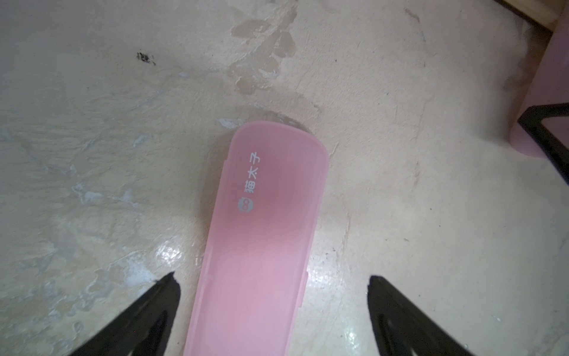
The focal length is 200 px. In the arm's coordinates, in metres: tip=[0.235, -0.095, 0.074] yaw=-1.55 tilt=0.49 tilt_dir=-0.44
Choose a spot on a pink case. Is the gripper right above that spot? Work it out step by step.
Pink case: pixel (253, 276)
Where the gripper would land: (262, 249)
Error right in the picture: about -0.005 m
Error up in the picture: about -0.017 m
Picture right, in the arm's axes = (cos(yaw), sin(yaw)) = (cos(-1.55), sin(-1.55)) = (0.021, -1.000)
Picture up, in the arm's axes = (-sin(yaw), cos(yaw)) = (1.000, 0.021)
Move = error right * picture right + error up * picture up = -0.005 * (0.021, -1.000) + (-0.017) * (1.000, 0.021) = (-0.017, 0.005) m
Goal = tip + move = (0.235, -0.095) + (-0.017, 0.005) = (0.218, -0.090) m
Distance to move = sqrt((-0.017)^2 + 0.005^2) = 0.018 m
Lined up (within 0.02 m)? 0.018 < 0.02, so yes
